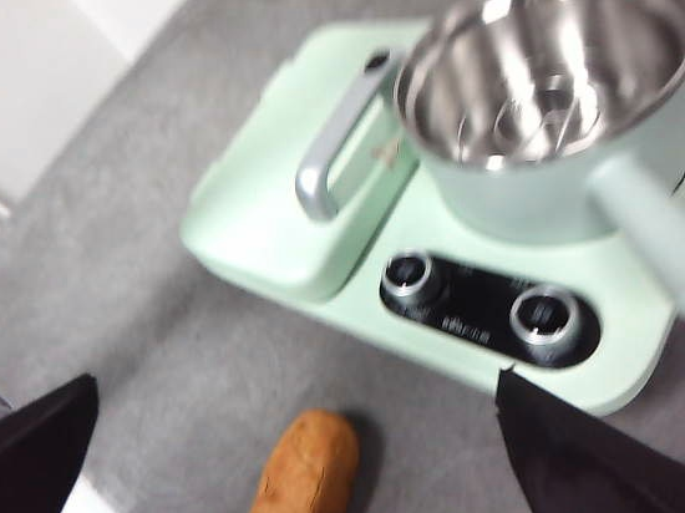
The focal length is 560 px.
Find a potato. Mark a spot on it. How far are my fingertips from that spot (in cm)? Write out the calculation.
Where the fingertips would meet: pixel (300, 390), depth ≈ 12.3 cm
Potato: pixel (305, 481), depth ≈ 34.7 cm
Ahead = object depth - fingertip depth = 34.7 - 12.3 = 22.4 cm
Right of the fingertips ≈ 0.5 cm
Down from the fingertips ≈ 11.0 cm
Distance = √(ahead² + right² + down²) = √(22.4² + 0.5² + 11.0²) = 25.0 cm
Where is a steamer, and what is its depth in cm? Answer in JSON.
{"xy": [536, 95], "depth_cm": 35.6}
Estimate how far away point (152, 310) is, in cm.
57.3
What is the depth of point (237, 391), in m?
0.467
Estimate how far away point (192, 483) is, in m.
0.442
